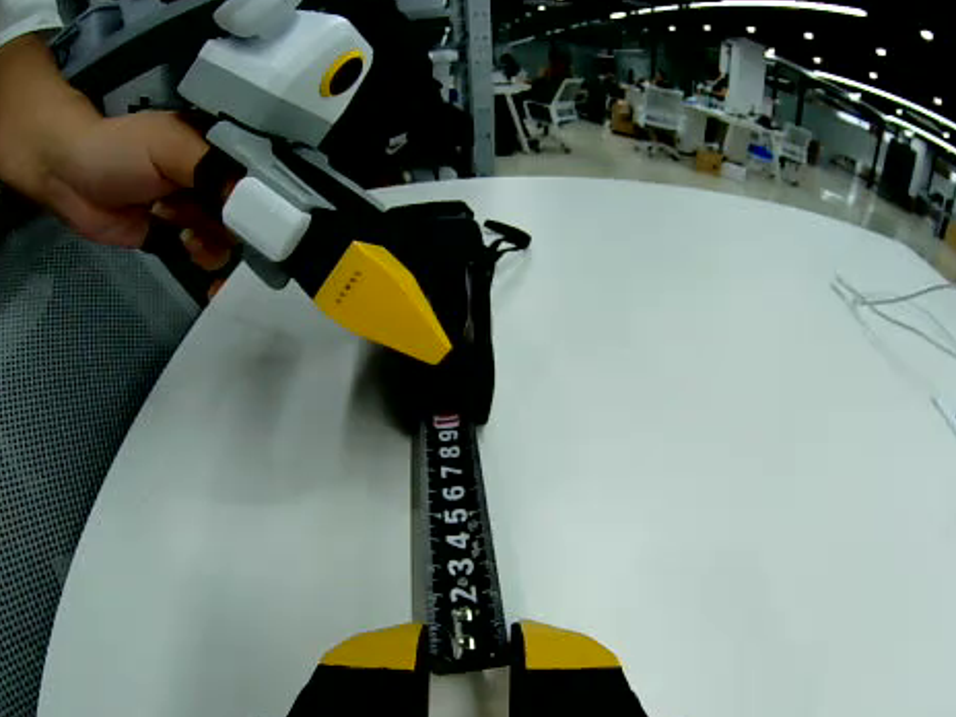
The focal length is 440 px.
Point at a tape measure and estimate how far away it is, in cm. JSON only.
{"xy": [458, 584], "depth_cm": 11.6}
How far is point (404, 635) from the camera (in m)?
0.092
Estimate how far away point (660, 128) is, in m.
3.439
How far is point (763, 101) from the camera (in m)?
3.090
